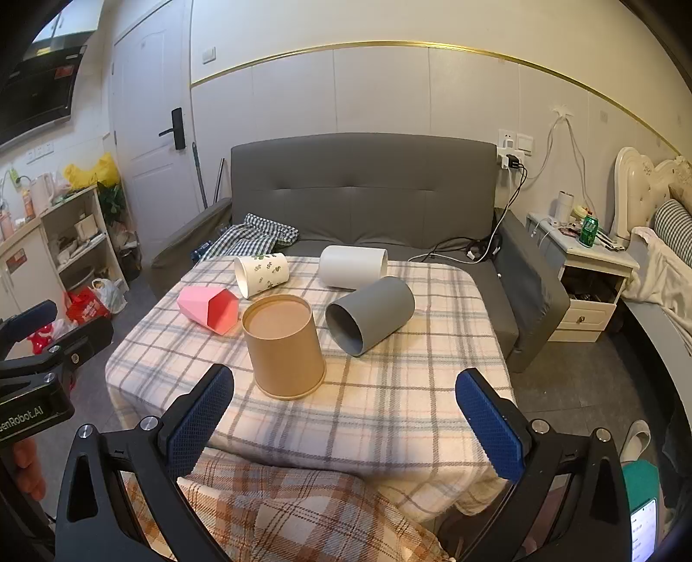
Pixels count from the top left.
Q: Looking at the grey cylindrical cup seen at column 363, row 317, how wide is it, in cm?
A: ~6.7 centimetres
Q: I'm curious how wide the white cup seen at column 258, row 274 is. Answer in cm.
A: ~5.7 centimetres
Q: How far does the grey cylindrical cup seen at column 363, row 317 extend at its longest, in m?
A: ~0.118 metres
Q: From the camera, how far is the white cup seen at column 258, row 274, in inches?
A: ~16.2 inches
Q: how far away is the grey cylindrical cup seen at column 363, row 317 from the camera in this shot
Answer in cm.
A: ~29.5 centimetres
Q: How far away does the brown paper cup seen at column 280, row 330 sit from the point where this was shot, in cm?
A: ~25.1 centimetres
